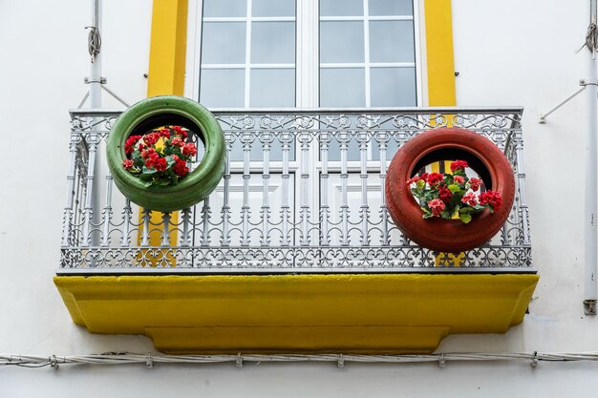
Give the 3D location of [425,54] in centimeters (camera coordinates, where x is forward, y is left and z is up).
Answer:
(1081, -107, 121)

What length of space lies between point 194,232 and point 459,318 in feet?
6.73

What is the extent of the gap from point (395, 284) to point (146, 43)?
10.5 ft

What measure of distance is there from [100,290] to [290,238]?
1.49 m

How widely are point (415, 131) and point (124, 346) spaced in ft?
8.98

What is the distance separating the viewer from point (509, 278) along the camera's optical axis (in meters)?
9.20

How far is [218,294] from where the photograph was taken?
364 inches

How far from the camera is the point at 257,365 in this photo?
9.56 m

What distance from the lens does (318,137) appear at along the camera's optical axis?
9773 mm

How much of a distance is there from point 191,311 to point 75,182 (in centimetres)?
142

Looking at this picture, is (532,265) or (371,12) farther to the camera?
(371,12)

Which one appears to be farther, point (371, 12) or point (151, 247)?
point (371, 12)

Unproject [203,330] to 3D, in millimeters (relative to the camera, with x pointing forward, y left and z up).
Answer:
(9539, 706, -979)

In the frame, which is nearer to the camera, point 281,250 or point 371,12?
point 281,250

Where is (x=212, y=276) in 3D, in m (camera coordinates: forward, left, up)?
(9.22, 0.62, -0.56)

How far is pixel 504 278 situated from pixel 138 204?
2703 mm

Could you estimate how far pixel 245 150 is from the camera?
31.9ft

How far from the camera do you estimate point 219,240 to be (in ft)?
32.3

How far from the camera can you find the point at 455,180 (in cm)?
912

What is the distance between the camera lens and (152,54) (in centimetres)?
1070

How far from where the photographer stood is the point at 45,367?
9672 mm
